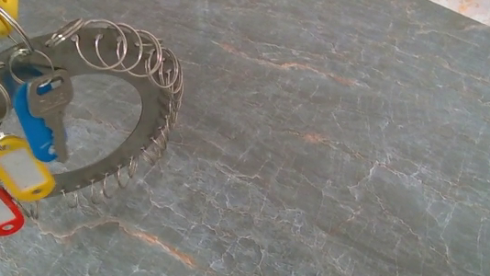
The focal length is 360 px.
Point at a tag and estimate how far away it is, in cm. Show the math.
Position in the image: (27, 177)
Edges: (3, 183), (35, 158)
Span in the image = √((35 − 3)² + (183 − 158)²) = 41 px
Physical span ≈ 2.1 cm
Distance = focal length × physical span ÷ span in the image = 360 × 2.1 ÷ 41 = 18.4 cm
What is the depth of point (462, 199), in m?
0.303
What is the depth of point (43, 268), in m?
0.261
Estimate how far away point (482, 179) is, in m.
0.316
